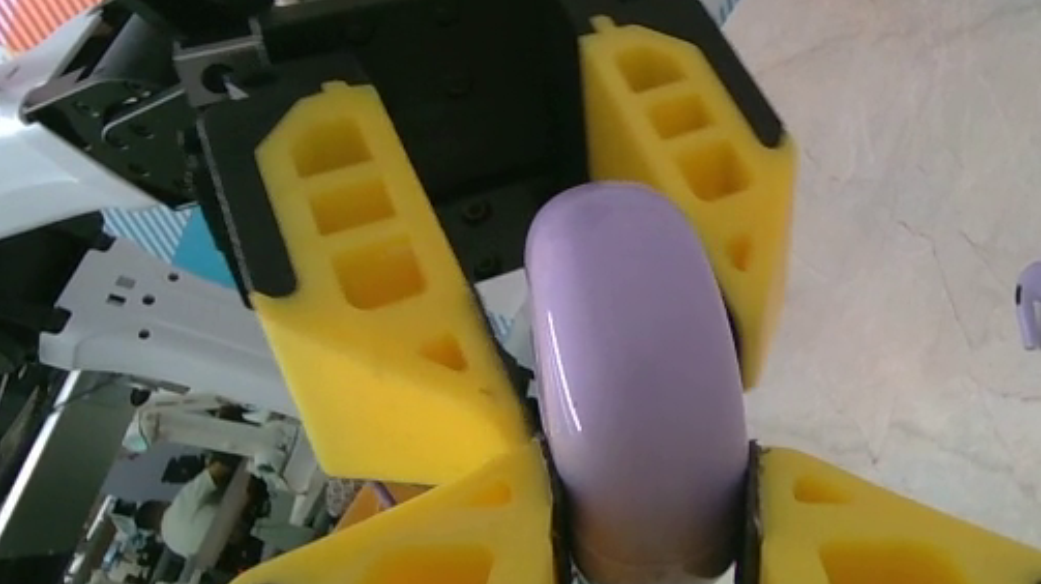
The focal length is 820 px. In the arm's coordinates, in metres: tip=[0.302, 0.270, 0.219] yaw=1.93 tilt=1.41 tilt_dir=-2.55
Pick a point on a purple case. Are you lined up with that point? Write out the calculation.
Purple case: at (632, 373)
Where the gripper would land if lowered straight down: below the image
Error right in the image ≈ 0.019 m
Error up in the image ≈ 0.000 m
Image right, in the arm's axes = (cos(yaw), sin(yaw)) = (cos(1.93), sin(1.93)) = (-0.352, 0.936)
Image up, in the arm's axes = (-sin(yaw), cos(yaw)) = (-0.936, -0.352)
Move = error right · image right + error up · image up = 0.019 · (-0.352, 0.936) + 0.000 · (-0.936, -0.352) = (-0.007, 0.018) m
Target = tip + move = (0.302, 0.270) + (-0.007, 0.018) = (0.295, 0.288) m
Distance to move = √((-0.007)² + 0.018²) = 0.019 m
Lined up (within 0.02 m)? 0.019 < 0.02, so yes
